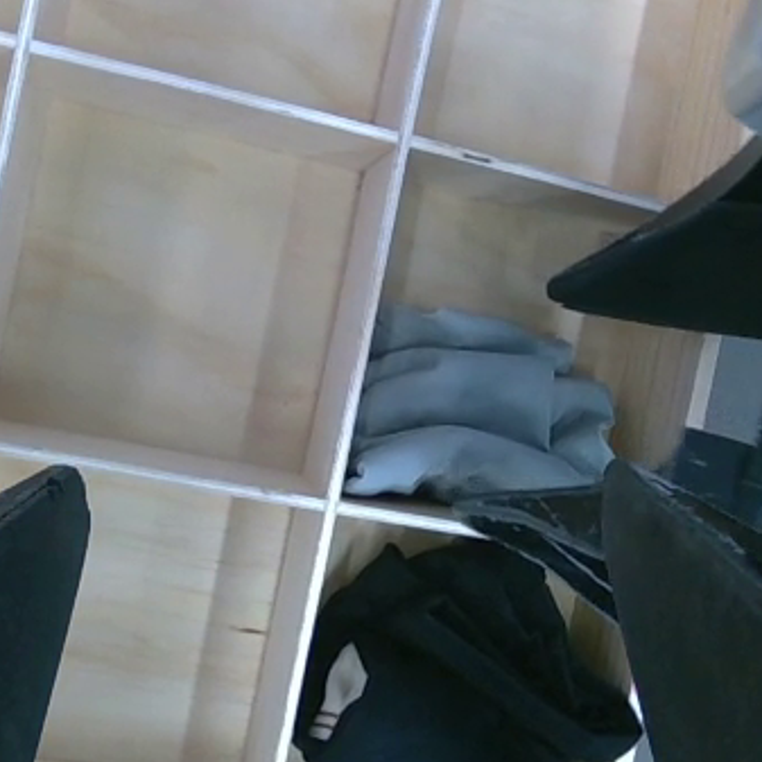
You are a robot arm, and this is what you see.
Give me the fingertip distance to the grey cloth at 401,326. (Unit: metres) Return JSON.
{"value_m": 0.145}
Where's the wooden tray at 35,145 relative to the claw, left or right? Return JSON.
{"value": "left"}
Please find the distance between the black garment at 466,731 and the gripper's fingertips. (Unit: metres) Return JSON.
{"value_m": 0.150}
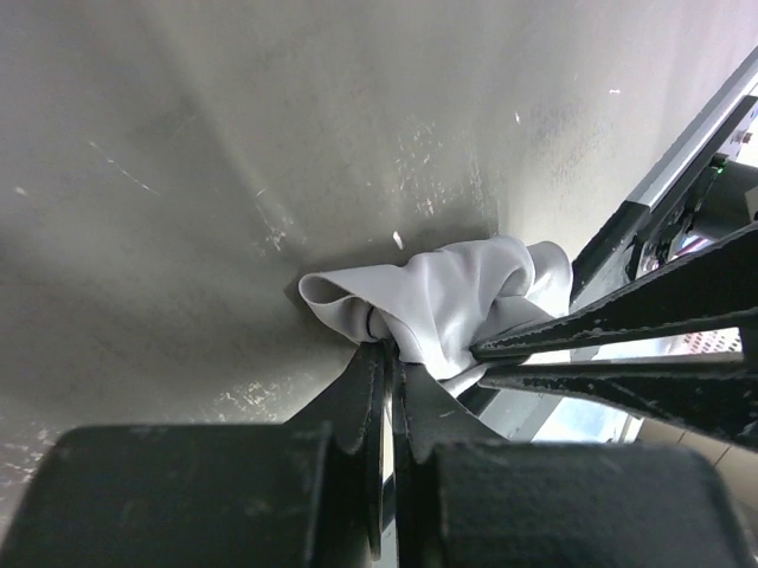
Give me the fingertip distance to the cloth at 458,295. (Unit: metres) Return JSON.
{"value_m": 0.028}
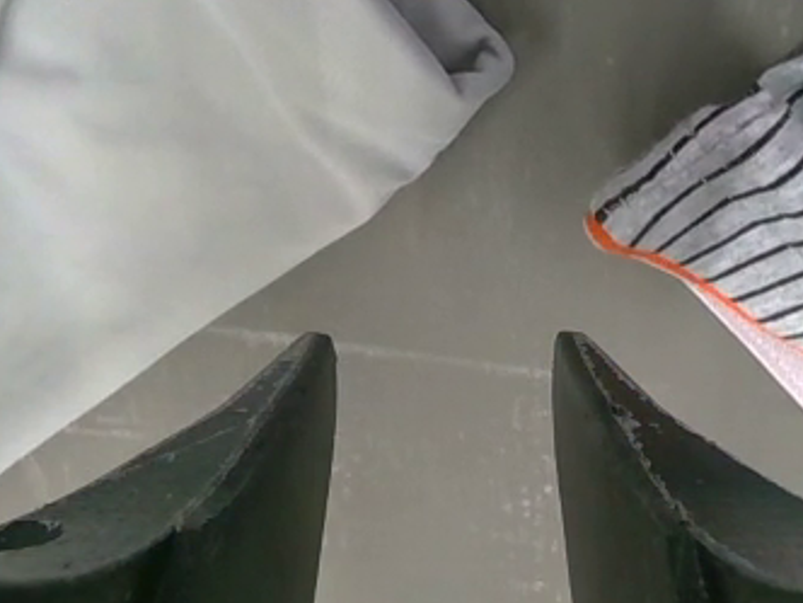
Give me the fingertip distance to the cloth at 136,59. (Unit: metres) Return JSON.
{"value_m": 0.081}
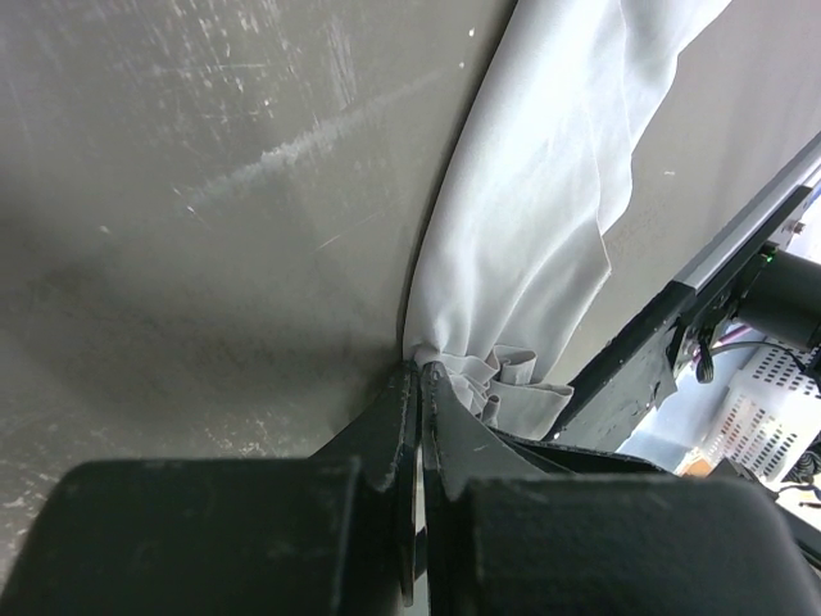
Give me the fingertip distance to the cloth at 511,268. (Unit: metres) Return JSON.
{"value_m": 0.043}
